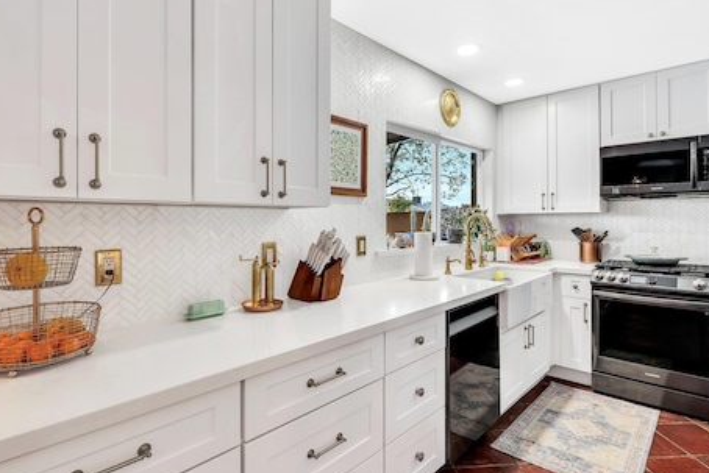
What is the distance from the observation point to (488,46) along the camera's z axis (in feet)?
8.50

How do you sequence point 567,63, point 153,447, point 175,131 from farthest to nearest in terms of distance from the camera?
point 567,63 → point 175,131 → point 153,447

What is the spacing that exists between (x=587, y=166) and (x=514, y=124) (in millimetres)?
824

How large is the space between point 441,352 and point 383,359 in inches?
17.3

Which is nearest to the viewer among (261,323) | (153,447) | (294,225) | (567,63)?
(153,447)

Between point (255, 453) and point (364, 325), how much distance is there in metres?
0.55

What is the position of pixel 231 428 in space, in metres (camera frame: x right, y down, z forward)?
(-0.33, 0.53, 1.17)

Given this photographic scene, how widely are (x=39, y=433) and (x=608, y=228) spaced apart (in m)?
4.04

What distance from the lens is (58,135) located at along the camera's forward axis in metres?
1.15

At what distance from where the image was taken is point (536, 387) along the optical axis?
10.4 feet

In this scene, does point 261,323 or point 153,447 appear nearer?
point 153,447

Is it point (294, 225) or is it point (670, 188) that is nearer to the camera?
point (294, 225)

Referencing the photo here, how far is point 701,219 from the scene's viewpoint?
307cm

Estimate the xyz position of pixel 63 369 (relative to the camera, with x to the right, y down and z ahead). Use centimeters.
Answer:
(-78, 36, 118)

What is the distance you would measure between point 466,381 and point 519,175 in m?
2.40

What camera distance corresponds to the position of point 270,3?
162 cm

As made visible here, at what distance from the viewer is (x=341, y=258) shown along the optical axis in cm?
205

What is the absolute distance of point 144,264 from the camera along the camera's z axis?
165 cm

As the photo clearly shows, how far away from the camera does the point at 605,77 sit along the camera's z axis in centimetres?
314

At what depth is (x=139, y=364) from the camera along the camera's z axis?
121cm

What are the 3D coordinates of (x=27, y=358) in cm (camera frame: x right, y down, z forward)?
(-84, 31, 114)

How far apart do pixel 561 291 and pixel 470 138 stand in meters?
1.54

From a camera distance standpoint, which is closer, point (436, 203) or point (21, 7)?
point (21, 7)
